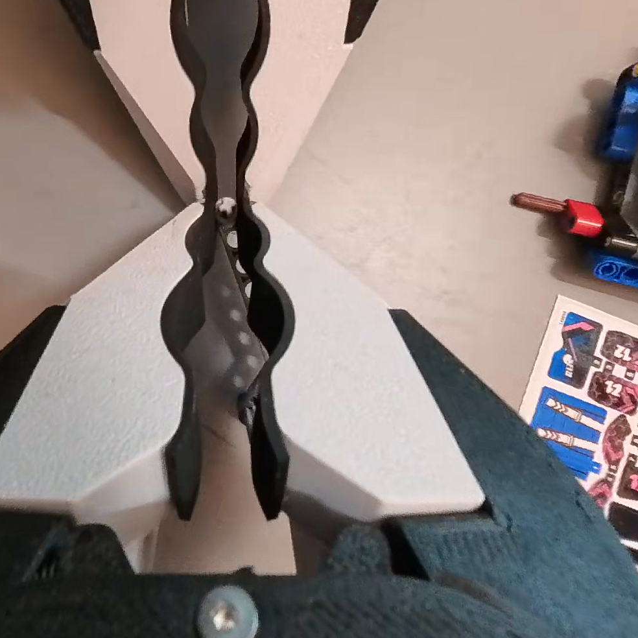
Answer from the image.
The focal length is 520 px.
In camera coordinates, point 75,16 has a depth of 10.5 centimetres.
By my estimate, point 401,471 is 7.3 centimetres from the camera.
The distance between the lens and point 333,231 is 18.0 centimetres.
